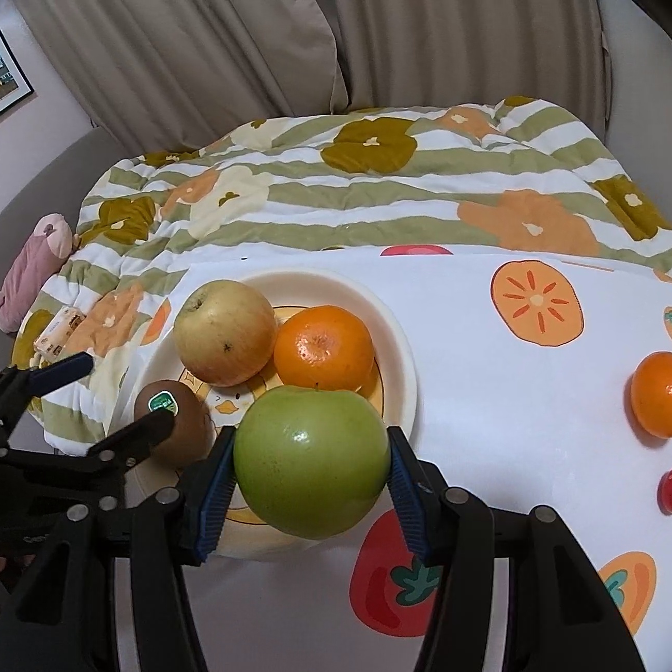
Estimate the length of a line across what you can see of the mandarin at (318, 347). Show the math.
Real size ≈ 5.5 cm
Edge pixels: (275, 346), (374, 349)
Size in pixels = √((374 - 275)² + (349 - 346)²) = 99 px
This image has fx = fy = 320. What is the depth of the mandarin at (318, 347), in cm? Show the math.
Depth = focal length · real size / size in pixels = 320 · 5.5 / 99 = 17.8 cm
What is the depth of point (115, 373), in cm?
55.5
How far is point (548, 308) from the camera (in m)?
0.186
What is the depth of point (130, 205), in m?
0.835
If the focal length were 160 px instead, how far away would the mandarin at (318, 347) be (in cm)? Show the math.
Depth = focal length · real size / size in pixels = 160 · 5.5 / 99 = 8.9 cm
